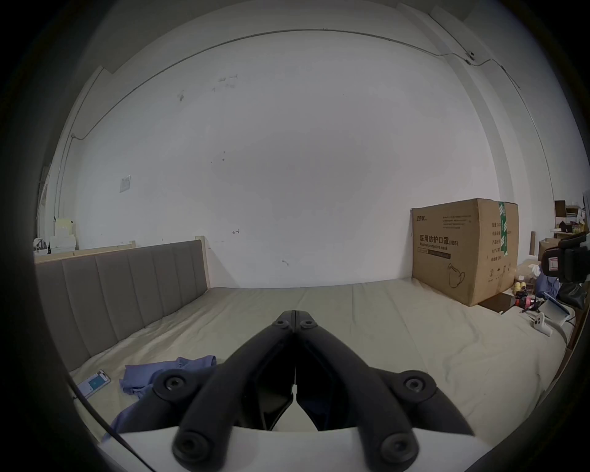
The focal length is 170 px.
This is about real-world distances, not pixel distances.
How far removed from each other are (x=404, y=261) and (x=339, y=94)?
1390 mm

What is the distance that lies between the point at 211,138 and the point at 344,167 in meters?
1.054

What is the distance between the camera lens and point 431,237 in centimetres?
86.5

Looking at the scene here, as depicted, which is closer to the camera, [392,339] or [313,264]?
[392,339]

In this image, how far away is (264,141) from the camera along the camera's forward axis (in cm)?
111.9

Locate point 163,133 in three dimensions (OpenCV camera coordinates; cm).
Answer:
(-126.7, -99.1, 116.5)

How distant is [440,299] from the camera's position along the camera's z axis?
64.1cm

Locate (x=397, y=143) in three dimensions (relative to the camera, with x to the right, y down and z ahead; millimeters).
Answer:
(774, -703, 1049)

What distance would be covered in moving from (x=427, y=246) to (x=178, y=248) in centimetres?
152.4

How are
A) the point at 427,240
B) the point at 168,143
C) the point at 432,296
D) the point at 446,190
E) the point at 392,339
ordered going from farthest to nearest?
the point at 168,143, the point at 446,190, the point at 427,240, the point at 432,296, the point at 392,339

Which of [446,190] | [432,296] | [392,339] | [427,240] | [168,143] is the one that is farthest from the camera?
[168,143]

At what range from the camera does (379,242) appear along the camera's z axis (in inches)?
43.63

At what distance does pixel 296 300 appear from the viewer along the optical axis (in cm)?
91.2

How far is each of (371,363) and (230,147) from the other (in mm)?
1454

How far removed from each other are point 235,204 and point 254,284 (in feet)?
1.876

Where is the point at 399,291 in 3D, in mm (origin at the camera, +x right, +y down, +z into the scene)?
(598, 316, 851)

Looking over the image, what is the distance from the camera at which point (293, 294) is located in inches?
39.12

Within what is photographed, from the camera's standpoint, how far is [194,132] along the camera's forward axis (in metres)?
1.148

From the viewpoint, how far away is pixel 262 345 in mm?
70

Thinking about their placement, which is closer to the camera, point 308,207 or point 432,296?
point 432,296

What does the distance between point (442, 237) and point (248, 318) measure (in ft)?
3.616

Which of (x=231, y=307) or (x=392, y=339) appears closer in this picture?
(x=392, y=339)

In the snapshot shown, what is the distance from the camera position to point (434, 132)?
1.002 meters
